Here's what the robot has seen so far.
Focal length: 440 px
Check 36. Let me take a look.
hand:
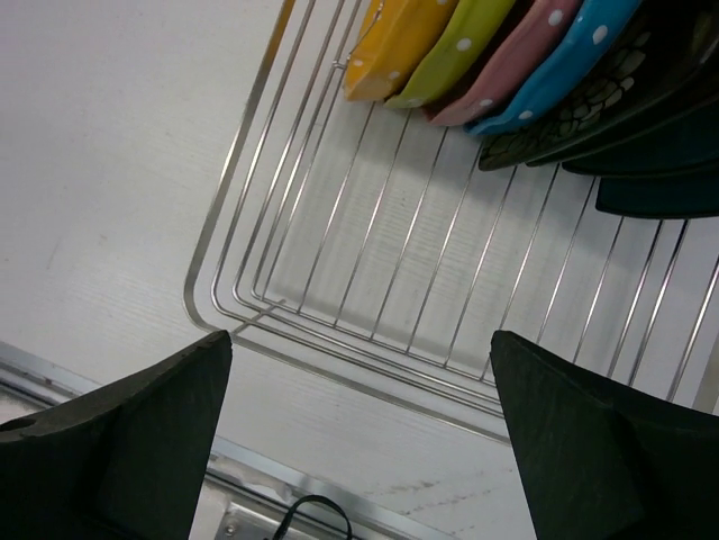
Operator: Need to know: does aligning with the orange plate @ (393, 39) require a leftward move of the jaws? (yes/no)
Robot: No
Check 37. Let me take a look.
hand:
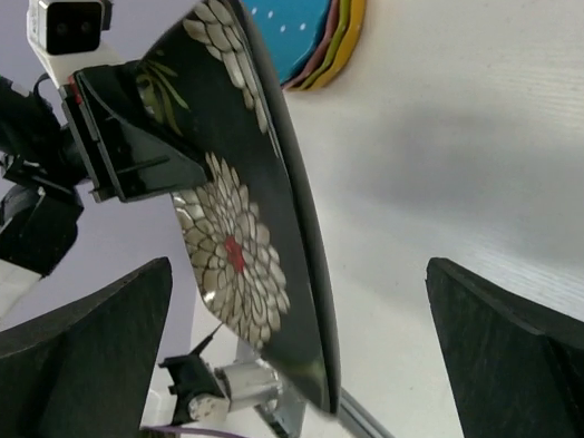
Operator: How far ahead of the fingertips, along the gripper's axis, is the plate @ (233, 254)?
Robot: 8.1 cm
